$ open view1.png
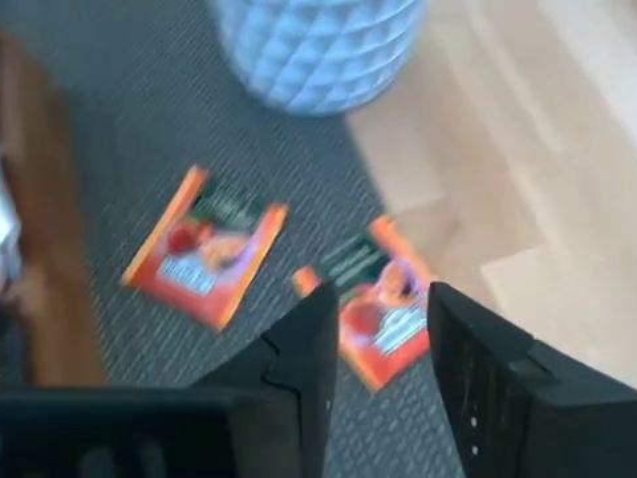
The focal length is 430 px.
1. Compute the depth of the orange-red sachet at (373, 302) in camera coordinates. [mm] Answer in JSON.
{"answer_mm": 237}
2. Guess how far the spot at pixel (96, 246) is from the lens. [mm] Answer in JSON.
{"answer_mm": 256}
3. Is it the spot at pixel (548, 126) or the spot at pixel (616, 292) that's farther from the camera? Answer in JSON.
{"answer": "spot at pixel (548, 126)"}
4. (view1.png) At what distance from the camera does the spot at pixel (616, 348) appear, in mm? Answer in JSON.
{"answer_mm": 231}
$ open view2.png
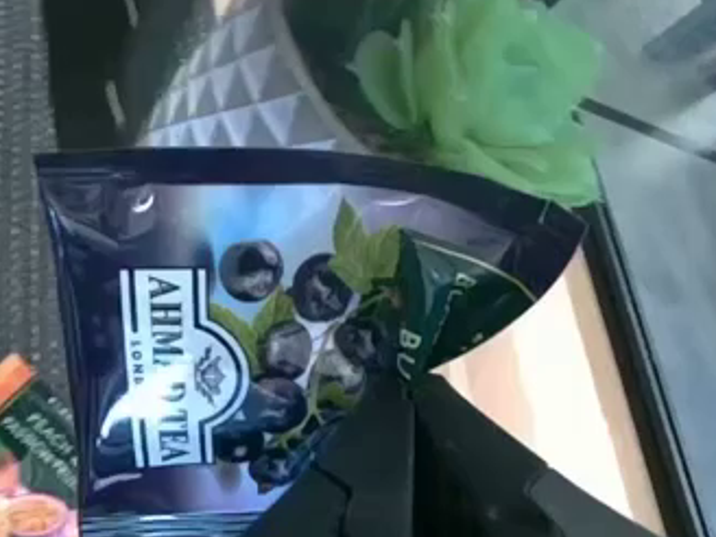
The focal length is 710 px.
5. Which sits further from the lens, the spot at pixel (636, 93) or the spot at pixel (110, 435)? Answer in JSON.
{"answer": "spot at pixel (636, 93)"}
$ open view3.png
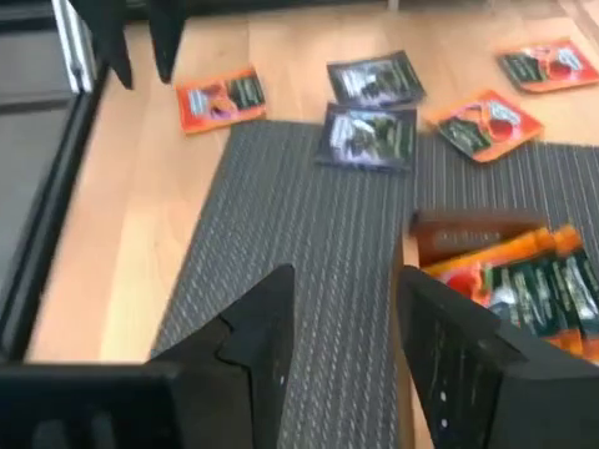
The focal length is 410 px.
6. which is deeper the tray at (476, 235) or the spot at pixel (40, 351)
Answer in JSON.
{"answer": "spot at pixel (40, 351)"}
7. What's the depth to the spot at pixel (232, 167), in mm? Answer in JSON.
{"answer_mm": 328}
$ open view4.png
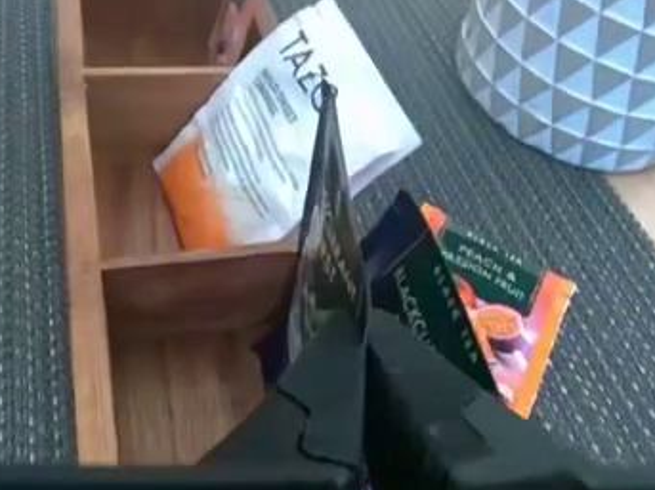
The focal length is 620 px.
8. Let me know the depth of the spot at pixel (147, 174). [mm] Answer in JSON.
{"answer_mm": 229}
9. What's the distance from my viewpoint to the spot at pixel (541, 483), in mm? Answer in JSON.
{"answer_mm": 40}
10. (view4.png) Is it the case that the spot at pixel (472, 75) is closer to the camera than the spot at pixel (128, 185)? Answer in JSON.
{"answer": false}
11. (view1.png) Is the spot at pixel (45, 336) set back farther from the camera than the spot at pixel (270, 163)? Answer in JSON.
{"answer": false}
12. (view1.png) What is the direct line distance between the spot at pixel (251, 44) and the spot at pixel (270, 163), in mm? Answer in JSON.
{"answer_mm": 70}
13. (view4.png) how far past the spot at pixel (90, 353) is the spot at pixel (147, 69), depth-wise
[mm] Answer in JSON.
{"answer_mm": 62}
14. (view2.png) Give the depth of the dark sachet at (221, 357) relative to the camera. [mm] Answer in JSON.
{"answer_mm": 107}
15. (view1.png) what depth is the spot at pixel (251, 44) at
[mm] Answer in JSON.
{"answer_mm": 244}
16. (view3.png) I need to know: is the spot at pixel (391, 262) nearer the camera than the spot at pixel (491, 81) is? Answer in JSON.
{"answer": true}
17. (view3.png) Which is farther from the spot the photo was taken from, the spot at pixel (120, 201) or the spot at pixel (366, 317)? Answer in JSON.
{"answer": "spot at pixel (120, 201)"}
